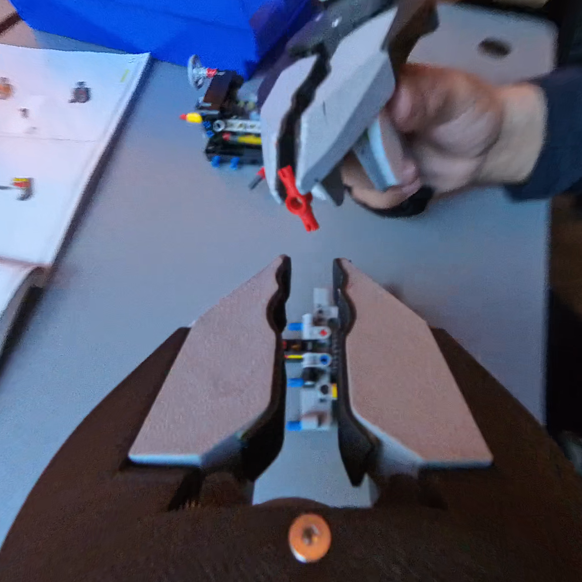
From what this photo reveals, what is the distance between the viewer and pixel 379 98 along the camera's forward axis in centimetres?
13.1

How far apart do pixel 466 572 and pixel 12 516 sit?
23.3 centimetres

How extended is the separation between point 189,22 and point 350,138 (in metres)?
0.289

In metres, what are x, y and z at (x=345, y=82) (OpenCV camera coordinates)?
(0.020, -0.075, 0.126)

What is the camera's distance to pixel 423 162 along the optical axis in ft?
0.738

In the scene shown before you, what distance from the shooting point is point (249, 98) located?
11.50 inches

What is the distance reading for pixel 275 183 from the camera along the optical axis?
124 millimetres

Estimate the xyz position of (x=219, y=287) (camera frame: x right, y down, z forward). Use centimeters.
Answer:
(-4.9, -0.2, 24.9)

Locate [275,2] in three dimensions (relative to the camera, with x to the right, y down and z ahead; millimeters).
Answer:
(-13, -265, 325)

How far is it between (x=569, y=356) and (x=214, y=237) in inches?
13.29

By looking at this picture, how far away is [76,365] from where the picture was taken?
226 millimetres

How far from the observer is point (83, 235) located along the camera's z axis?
273 millimetres

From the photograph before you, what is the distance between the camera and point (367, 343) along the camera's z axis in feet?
0.291

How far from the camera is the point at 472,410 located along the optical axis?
7.0cm

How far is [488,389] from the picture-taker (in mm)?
74

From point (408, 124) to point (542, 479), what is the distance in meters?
0.151
